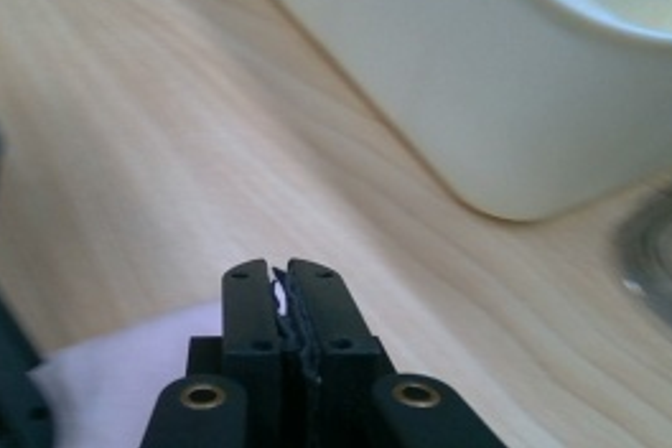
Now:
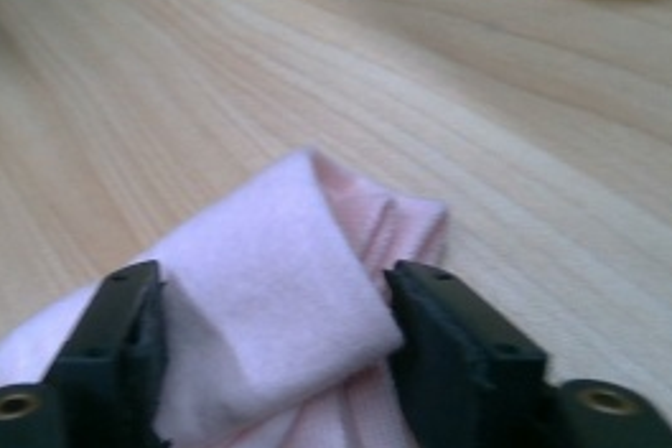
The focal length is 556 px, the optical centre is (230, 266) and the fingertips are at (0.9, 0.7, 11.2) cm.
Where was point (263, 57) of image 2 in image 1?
[239, 180]
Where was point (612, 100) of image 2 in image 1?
[476, 289]
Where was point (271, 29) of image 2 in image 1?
[248, 158]
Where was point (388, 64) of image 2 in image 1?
[333, 216]
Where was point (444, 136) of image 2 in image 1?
[366, 284]
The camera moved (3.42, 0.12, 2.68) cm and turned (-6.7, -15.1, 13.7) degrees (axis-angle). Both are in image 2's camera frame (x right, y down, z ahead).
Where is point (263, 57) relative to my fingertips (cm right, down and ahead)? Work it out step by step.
In image 1: (239, 180)
Lens distortion: small
With the camera's turn undone = (239, 180) rotated by (6.7, 15.1, -13.7) degrees = (360, 90)
Shift in x = 360 − 263 = 97 px
Pixels from centre = 360 − 230 = 130 px
Depth = (focal length × move right − pixels from centre × move ahead) / shift = (556 × 3.42 − 130 × 2.68) / 97 = (1901.52 − 348.4) / 97 = 1553.12 / 97 = 16.0 cm
Right of the camera = (x − centre x) × depth / focal length = (263 − 230) × 16.0 / 556 = 0.9 cm
Down from the camera = (y − centre y) × depth / focal length = (57 − 266) × 16.0 / 556 = -6.0 cm
From the fingertips = (right, down, depth) − fingertips = (0.9, -6.0, 16.0) − (0.9, 0.7, 11.2) = (0.0, -6.7, 4.8) cm
If I closed now, would that point be between the fingertips? no
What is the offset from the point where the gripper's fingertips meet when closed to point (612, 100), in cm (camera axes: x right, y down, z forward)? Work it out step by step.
In image 1: (476, 289)
Lens distortion: small
With the camera's turn undone = (476, 289) rotated by (6.7, 15.1, -13.7) degrees = (671, 133)
Shift in x = 671 − 612 = 59 px
Pixels from centre = 671 − 230 = 441 px
Depth = (focal length × move right − pixels from centre × move ahead) / shift = (556 × 3.42 − 441 × 2.68) / 59 = (1901.52 − 1181.88) / 59 = 719.64 / 59 = 12.2 cm
Right of the camera = (x − centre x) × depth / focal length = (612 − 230) × 12.2 / 556 = 8.4 cm
Down from the camera = (y − centre y) × depth / focal length = (100 − 266) × 12.2 / 556 = -3.6 cm
From the fingertips = (right, down, depth) − fingertips = (8.4, -3.6, 12.2) − (0.9, 0.7, 11.2) = (7.5, -4.3, 1.0) cm
If I closed now, would that point be between the fingertips? no
